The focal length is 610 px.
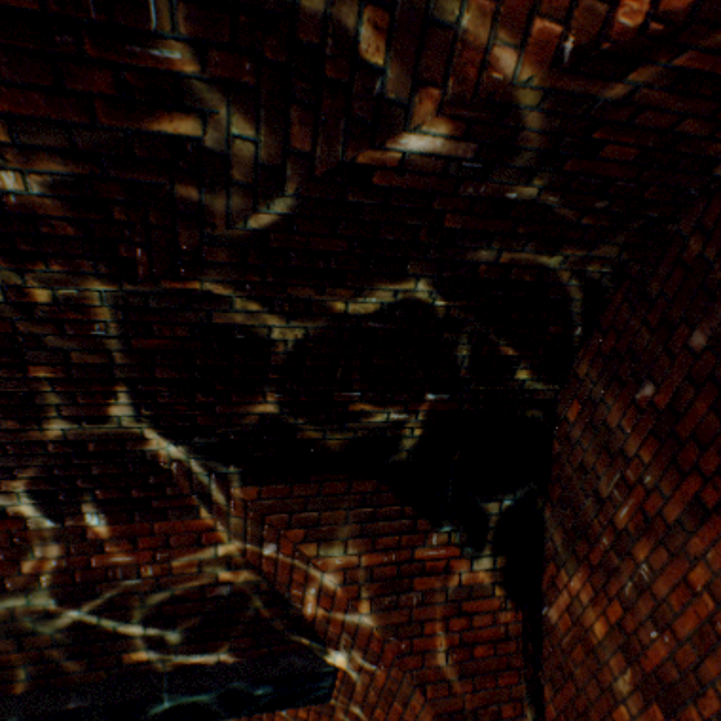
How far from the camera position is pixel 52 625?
3.52m

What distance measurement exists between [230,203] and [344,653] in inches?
116

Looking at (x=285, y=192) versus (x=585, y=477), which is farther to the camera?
(x=585, y=477)

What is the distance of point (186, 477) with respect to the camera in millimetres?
3166

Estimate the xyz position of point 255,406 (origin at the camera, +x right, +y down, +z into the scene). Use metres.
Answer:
(-0.48, 0.23, 2.98)

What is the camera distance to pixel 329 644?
3863mm

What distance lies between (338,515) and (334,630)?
907mm

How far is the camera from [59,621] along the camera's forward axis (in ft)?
11.6

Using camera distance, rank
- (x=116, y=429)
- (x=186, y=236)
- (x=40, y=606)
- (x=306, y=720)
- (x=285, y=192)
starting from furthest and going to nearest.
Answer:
1. (x=306, y=720)
2. (x=40, y=606)
3. (x=116, y=429)
4. (x=186, y=236)
5. (x=285, y=192)

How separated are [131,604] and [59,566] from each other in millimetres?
464

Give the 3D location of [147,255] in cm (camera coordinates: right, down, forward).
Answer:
(-76, -37, 238)

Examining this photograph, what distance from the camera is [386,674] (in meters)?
3.67

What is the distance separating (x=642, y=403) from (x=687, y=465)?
1.25ft

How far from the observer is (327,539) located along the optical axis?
11.1 ft

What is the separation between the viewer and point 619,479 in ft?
8.94

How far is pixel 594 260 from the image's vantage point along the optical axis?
8.51ft

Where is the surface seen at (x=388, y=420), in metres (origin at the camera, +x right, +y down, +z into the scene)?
(0.16, 0.32, 3.19)

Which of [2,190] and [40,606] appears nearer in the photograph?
[2,190]

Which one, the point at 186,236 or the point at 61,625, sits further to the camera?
the point at 61,625

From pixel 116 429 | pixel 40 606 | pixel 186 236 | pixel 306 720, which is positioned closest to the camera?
pixel 186 236

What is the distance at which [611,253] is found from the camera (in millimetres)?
2558

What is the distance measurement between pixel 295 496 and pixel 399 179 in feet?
6.07

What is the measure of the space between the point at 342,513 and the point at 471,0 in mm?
2530
